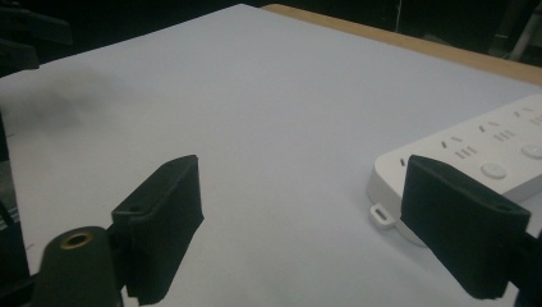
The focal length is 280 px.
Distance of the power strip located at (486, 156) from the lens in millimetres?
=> 208 mm
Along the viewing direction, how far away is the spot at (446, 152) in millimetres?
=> 213 mm
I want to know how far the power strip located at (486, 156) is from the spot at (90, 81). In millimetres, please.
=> 497 mm
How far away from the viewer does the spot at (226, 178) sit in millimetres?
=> 254 mm
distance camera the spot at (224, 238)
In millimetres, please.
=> 209 mm
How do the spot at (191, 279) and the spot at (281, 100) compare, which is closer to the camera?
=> the spot at (191, 279)
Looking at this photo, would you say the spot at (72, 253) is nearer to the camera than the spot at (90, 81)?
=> yes
